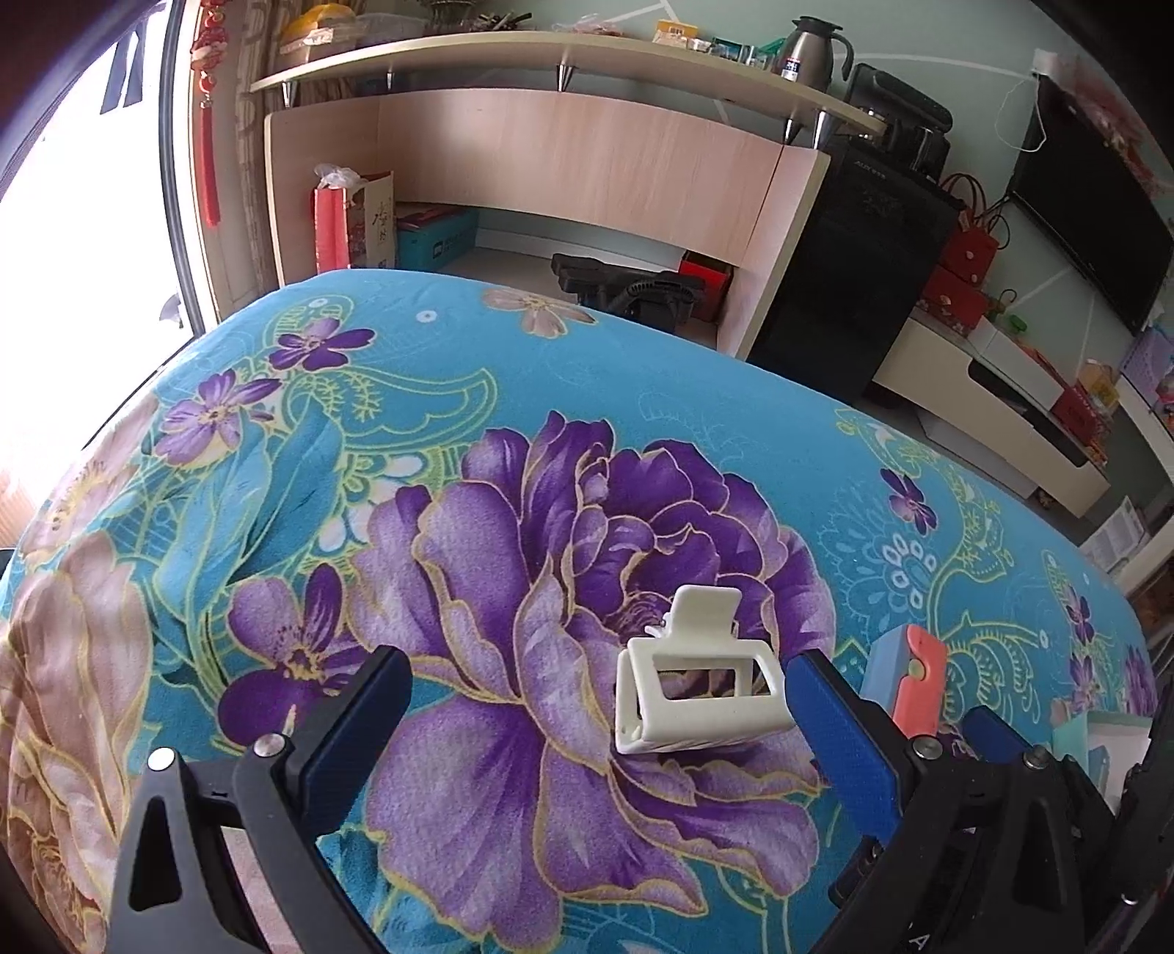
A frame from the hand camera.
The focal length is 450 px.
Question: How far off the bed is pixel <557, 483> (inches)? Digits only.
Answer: 0.0

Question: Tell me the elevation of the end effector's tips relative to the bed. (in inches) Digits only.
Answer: 0.7

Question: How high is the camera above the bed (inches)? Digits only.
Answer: 5.6

